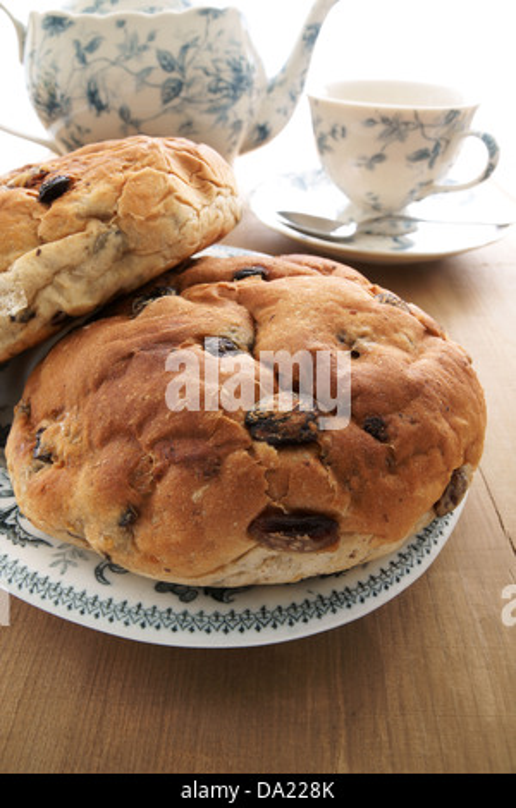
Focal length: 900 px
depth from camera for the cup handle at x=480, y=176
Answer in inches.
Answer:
From the lens, the cup handle at x=480, y=176 is about 20.3 in away.
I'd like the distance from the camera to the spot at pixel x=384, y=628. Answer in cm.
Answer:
The spot at pixel x=384, y=628 sits 31.0 cm from the camera.
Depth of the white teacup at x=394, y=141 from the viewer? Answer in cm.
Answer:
The distance between the lens and the white teacup at x=394, y=141 is 48.7 cm.
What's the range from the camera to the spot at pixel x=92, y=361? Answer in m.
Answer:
From the viewpoint of this photo, the spot at pixel x=92, y=361 is 0.313 m away.
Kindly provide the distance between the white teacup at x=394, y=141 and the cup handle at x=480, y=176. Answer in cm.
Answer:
The estimated distance from the cup handle at x=480, y=176 to the white teacup at x=394, y=141 is 6.2 cm.
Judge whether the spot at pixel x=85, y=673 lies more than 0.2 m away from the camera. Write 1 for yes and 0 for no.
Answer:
1
